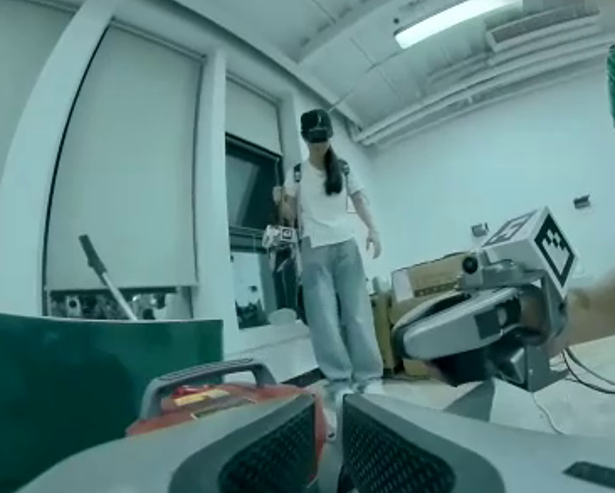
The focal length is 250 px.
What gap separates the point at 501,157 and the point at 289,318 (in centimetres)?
276.3

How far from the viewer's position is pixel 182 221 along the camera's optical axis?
4.722 feet

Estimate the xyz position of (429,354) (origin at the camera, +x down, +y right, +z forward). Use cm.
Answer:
(7.8, 8.9, 16.2)

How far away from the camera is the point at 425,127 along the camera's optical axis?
283.4 centimetres

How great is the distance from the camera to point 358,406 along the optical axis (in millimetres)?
89

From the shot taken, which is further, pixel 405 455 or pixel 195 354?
pixel 195 354

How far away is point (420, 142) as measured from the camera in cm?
293.0

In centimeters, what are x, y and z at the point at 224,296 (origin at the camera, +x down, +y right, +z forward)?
(26.6, -45.0, 132.3)

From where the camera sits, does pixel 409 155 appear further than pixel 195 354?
Yes

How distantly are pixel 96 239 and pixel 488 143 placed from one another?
3513 millimetres

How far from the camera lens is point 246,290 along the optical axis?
174.3 cm

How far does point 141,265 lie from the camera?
1.209m

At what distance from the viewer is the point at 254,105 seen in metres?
2.198

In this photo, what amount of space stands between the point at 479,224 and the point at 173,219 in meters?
2.776

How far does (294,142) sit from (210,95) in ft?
2.725

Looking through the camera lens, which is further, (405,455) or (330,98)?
(330,98)

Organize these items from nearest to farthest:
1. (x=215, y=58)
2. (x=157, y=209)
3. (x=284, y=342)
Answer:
1. (x=157, y=209)
2. (x=284, y=342)
3. (x=215, y=58)

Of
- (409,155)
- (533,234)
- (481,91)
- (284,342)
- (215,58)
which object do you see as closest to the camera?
(533,234)

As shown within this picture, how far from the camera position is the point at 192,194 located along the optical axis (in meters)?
1.526

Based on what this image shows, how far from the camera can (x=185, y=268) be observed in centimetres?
138.1

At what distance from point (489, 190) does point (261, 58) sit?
103.93 inches

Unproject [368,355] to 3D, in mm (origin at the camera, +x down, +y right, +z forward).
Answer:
(544, 303, 1166)

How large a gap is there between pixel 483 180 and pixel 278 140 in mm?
2206
